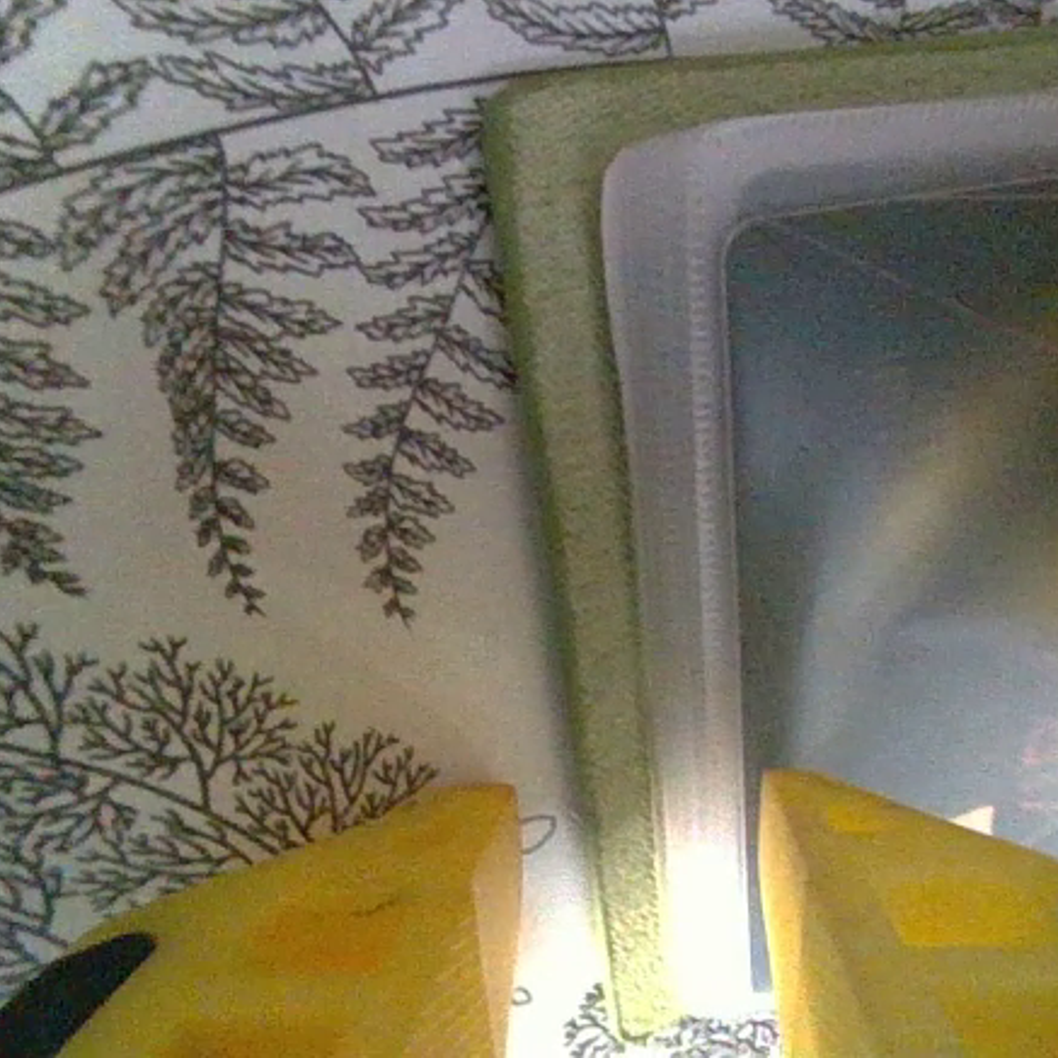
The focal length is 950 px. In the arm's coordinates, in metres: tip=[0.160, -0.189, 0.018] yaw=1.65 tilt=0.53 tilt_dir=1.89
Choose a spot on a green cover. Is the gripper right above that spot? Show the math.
Green cover: at (558, 127)
Spot straight below the gripper: (620, 800)
Error right in the image ≈ -0.005 m
Error up in the image ≈ 0.065 m
Image right, in the arm's axes = (cos(yaw), sin(yaw)) = (cos(1.65), sin(1.65)) = (-0.079, 0.997)
Image up, in the arm's axes = (-sin(yaw), cos(yaw)) = (-0.997, -0.079)
Move = error right * image right + error up * image up = -0.005 * (-0.079, 0.997) + 0.065 * (-0.997, -0.079) = (-0.064, -0.010) m
Goal = tip + move = (0.160, -0.189) + (-0.064, -0.010) = (0.096, -0.199) m
Length of the move = sqrt((-0.064)^2 + (-0.010)^2) = 0.065 m
Lined up (within 0.02 m)? 0.065 >= 0.02, so no
